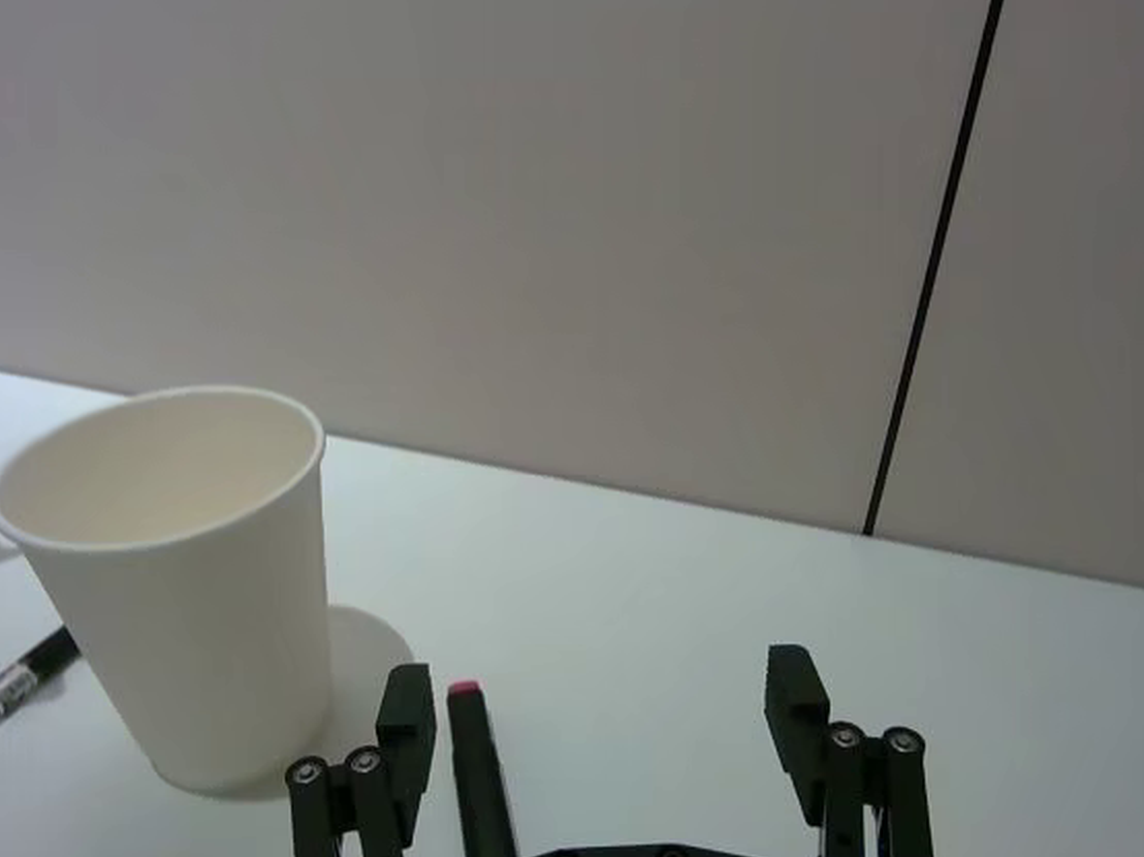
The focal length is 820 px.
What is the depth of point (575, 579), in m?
0.373
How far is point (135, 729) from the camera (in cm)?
25.5
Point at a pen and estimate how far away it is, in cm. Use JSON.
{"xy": [46, 659], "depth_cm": 31.1}
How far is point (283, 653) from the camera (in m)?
0.253
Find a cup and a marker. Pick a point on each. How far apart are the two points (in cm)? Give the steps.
Cup: pixel (162, 515), depth ≈ 28.2 cm
Marker: pixel (484, 804), depth ≈ 27.2 cm
Offset across the image ≈ 14.9 cm
Depth offset = 28.2 − 27.2 = 1.0 cm
Distance = √(offset across the image² + depth offset²) = √(14.9² + 1.0²) = 14.9 cm
